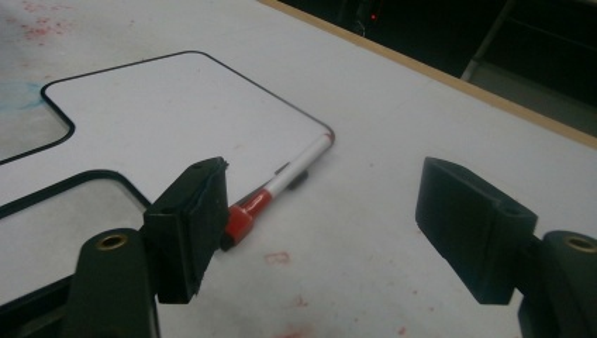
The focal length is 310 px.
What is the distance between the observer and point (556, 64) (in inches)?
49.77

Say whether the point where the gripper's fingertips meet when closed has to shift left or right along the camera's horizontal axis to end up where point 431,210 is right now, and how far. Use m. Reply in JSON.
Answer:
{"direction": "right", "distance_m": 0.032}

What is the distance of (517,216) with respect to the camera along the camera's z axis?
2.63 inches

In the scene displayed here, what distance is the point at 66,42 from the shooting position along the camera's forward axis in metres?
0.317

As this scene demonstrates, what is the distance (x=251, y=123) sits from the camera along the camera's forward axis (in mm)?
263

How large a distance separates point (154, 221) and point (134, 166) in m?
0.159

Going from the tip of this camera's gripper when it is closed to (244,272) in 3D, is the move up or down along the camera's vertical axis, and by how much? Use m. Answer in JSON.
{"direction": "down", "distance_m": 0.050}

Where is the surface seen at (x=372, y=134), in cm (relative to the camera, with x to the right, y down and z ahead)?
(7.0, -3.2, 28.8)

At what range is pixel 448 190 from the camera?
86mm

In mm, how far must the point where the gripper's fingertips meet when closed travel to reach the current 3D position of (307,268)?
82

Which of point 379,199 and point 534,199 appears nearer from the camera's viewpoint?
point 379,199

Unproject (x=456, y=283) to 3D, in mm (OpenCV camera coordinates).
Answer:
(97, 70, 185)

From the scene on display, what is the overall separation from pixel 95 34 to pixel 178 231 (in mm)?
378

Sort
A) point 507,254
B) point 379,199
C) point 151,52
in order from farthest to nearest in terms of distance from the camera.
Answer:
point 151,52, point 379,199, point 507,254

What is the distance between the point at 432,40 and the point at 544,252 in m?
1.848

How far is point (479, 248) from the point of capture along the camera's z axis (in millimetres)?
74

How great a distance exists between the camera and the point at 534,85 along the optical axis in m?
1.346

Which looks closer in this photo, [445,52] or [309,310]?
[309,310]

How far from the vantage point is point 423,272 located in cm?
18.7

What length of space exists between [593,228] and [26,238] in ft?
1.285

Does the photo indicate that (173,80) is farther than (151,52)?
No

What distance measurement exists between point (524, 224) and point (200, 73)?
30.4cm

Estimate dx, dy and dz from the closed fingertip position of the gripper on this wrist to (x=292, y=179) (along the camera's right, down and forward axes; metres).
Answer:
(-0.013, 0.001, 0.105)

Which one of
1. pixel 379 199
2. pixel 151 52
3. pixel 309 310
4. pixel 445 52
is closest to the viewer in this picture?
pixel 309 310

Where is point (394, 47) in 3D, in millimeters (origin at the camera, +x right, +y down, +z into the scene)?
(575, -721, 1810)

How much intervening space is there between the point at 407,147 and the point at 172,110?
0.211 meters

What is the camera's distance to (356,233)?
200 mm
